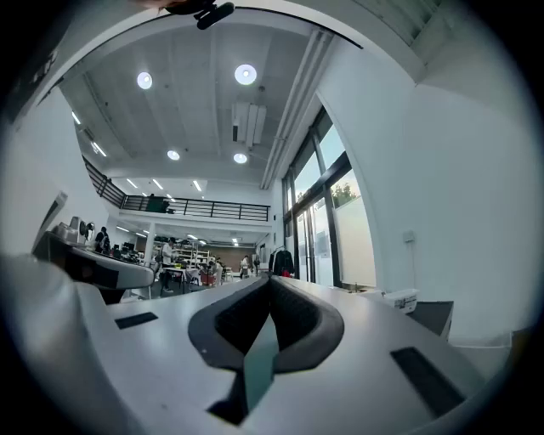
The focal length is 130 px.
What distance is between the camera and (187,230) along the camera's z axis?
549.8cm

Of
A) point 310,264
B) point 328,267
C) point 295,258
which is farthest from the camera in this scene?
point 295,258

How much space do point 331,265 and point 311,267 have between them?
2.043ft

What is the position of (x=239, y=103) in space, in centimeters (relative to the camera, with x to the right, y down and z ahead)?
(-89.9, -318.7, 298.0)

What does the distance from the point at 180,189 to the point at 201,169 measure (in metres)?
2.529

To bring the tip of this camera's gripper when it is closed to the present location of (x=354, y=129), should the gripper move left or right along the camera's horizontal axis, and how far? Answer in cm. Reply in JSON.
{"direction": "right", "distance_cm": 109.1}

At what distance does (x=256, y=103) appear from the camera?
11.375ft

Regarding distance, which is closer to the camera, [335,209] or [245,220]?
[335,209]

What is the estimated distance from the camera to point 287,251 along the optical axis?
343.4 cm

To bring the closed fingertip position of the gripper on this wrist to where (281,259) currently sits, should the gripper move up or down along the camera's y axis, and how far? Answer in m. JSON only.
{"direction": "down", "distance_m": 1.175}

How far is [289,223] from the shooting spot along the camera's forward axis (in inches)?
172.71

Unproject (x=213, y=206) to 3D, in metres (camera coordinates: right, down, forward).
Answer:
(-2.481, -0.280, 5.344)

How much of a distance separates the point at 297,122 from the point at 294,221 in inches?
113.25

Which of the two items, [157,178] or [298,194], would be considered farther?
[157,178]

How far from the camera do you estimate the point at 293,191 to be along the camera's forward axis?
13.701ft

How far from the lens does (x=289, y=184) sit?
474.1 cm

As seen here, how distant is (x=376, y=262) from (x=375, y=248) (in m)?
0.138

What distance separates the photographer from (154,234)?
14.176 ft

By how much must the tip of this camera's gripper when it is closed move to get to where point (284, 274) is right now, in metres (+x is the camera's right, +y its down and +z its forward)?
(0.359, 1.507, 2.937)

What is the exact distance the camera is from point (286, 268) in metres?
3.190

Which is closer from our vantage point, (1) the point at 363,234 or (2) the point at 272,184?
(1) the point at 363,234

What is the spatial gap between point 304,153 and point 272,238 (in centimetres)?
332.1

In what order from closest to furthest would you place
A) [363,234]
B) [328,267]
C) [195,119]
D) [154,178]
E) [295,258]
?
1. [363,234]
2. [328,267]
3. [295,258]
4. [195,119]
5. [154,178]

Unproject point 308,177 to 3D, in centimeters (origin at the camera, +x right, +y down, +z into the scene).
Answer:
(100.1, -93.8, 326.1)

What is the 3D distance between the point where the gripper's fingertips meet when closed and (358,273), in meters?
1.981

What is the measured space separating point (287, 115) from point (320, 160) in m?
1.824

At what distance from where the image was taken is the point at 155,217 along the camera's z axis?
441.2 centimetres
